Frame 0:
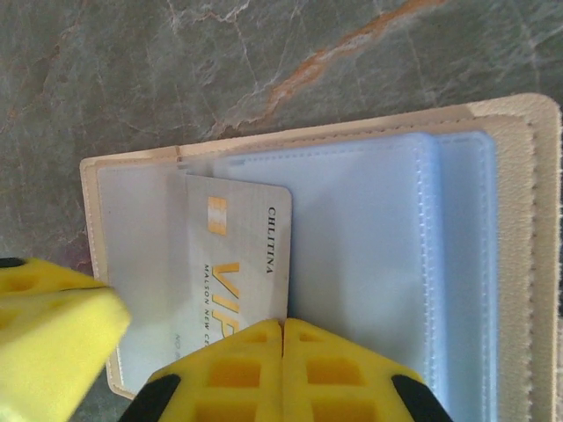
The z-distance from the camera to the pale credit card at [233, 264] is 10.0 centimeters.
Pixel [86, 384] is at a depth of 9.4 centimeters.
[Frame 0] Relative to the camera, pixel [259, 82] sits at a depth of 9.8 centimeters.
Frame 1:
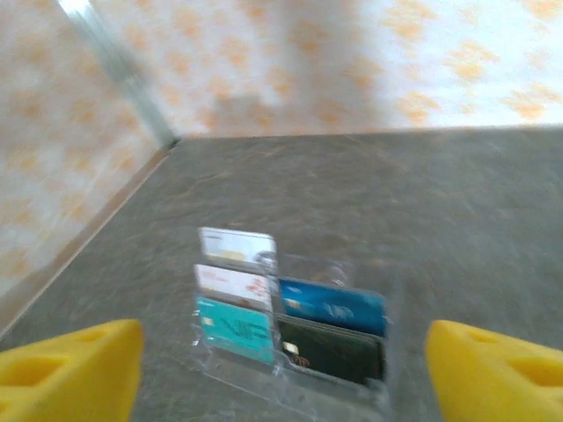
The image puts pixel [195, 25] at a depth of 57.3 centimeters.
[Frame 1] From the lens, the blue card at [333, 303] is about 27.5 centimeters away.
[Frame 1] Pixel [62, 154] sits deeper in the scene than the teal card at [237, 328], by 32.5 centimeters.
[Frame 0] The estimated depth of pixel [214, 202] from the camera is 10.2 centimeters.
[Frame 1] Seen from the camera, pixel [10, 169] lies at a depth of 58.5 centimeters.
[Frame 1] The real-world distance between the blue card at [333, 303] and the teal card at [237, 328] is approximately 10.5 centimeters.
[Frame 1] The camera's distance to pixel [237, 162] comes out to 63.6 centimeters.
